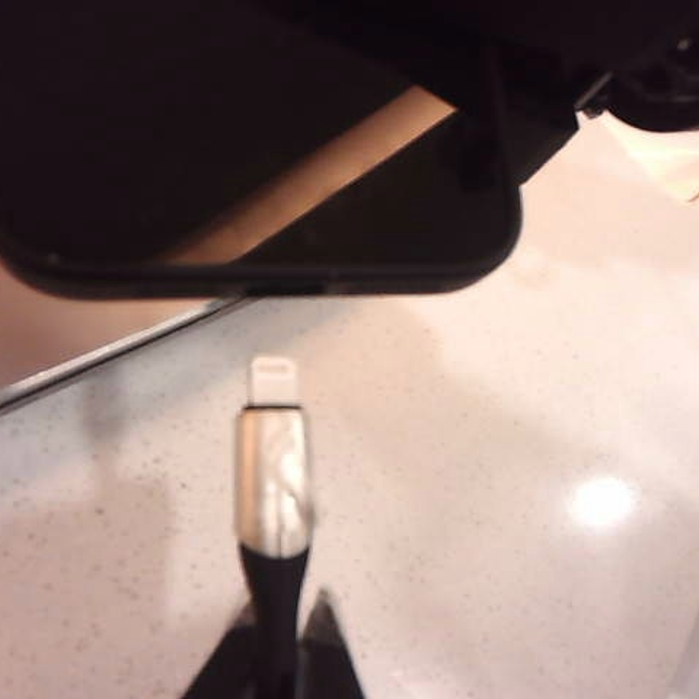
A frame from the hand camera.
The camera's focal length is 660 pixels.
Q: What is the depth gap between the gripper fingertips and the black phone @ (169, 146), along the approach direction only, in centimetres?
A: 2.9
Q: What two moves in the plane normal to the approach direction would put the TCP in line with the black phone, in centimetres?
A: 1.6 left, then 5.9 up
